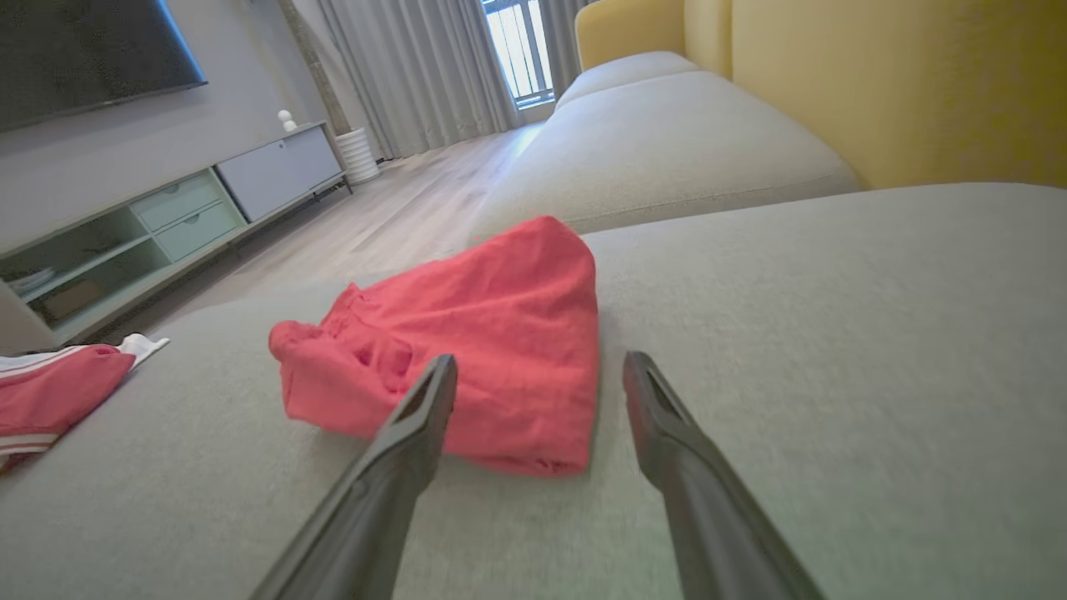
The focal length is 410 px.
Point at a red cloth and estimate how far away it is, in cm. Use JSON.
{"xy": [494, 307], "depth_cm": 21.0}
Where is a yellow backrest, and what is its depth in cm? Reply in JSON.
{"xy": [920, 80], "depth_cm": 41.0}
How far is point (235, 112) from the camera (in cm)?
252.8
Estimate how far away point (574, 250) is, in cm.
22.8
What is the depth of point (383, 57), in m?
3.381
